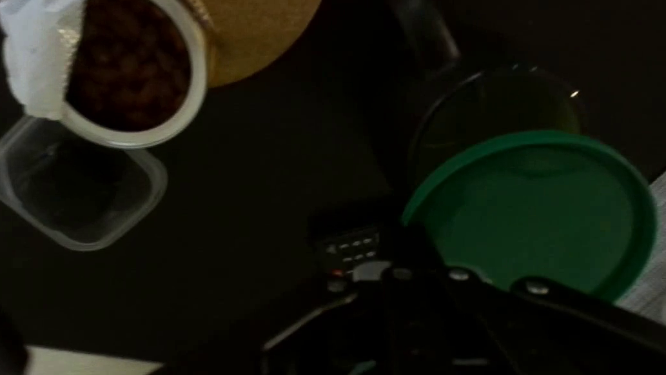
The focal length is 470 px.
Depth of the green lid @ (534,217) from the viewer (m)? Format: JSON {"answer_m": 0.177}
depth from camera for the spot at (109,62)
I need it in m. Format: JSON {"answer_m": 0.254}
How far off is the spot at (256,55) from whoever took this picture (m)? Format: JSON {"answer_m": 0.296}
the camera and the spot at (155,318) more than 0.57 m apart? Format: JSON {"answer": false}
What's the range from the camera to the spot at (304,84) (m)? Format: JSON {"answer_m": 0.314}
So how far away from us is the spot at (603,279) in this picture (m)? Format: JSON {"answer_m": 0.190}
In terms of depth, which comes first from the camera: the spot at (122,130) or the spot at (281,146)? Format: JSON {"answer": "spot at (122,130)"}
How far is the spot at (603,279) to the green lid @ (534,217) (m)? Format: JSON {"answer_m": 0.043}
